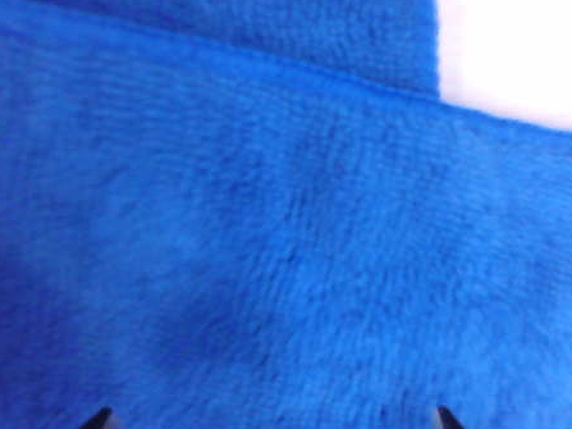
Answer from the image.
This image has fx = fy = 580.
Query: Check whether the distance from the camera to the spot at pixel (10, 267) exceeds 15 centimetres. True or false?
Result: false
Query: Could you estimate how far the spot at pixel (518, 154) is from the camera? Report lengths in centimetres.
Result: 12.1 centimetres
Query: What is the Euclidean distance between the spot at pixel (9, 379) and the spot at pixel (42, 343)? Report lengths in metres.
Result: 0.009 metres
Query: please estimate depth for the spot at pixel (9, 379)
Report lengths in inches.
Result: 4.5 inches
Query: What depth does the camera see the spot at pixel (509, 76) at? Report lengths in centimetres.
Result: 11.9 centimetres
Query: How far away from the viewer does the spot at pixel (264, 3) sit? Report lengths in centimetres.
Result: 11.2 centimetres
